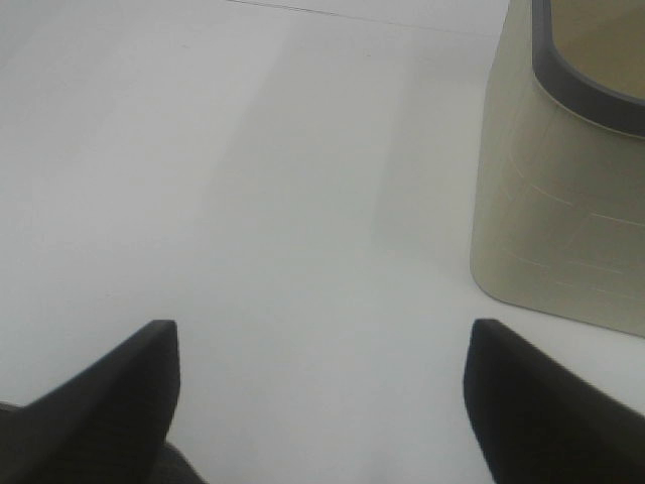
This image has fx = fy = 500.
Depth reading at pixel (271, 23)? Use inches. Roughly 26.0 inches.
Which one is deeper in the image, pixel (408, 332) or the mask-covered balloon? The camera can't see the mask-covered balloon from here.
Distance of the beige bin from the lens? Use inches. Estimated at 12.7 inches.
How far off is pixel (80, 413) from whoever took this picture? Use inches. Roughly 3.0 inches.
